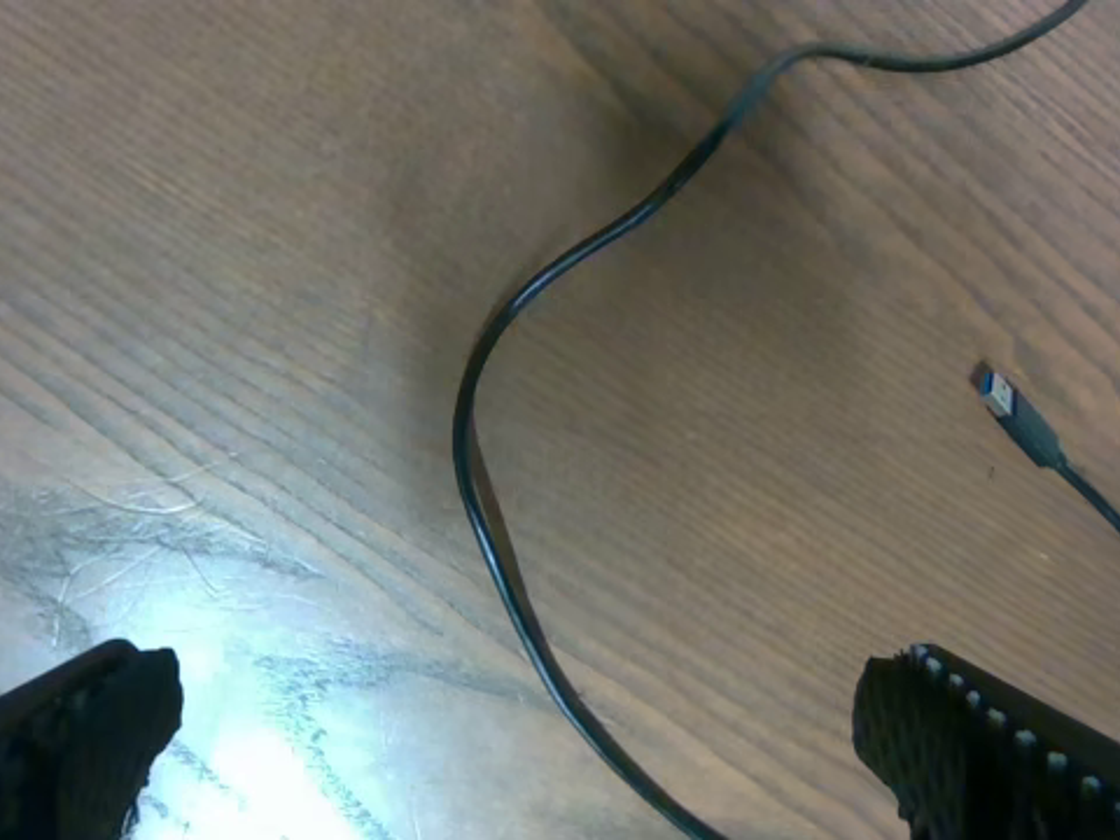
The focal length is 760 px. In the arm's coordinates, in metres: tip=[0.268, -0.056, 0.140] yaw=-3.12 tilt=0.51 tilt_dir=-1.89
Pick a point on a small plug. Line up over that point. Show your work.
Small plug: pixel (1018, 416)
Spot straight below the gripper: (431, 537)
Offset right in the image: about 0.214 m
Offset up in the image: about 0.042 m
Image right, in the arm's axes = (cos(yaw), sin(yaw)) = (cos(-3.12), sin(-3.12)) = (-1.000, -0.022)
Image up, in the arm's axes = (-sin(yaw), cos(yaw)) = (0.022, -1.000)
Move = offset right * image right + offset up * image up = 0.214 * (-1.000, -0.022) + 0.042 * (0.022, -1.000) = (-0.213, -0.047) m
New position = tip + move = (0.268, -0.056) + (-0.213, -0.047) = (0.055, -0.103) m
Length of the move = sqrt((-0.213)^2 + (-0.047)^2) = 0.218 m
Lined up before the move (within 0.02 m)? 0.218 >= 0.02, so no
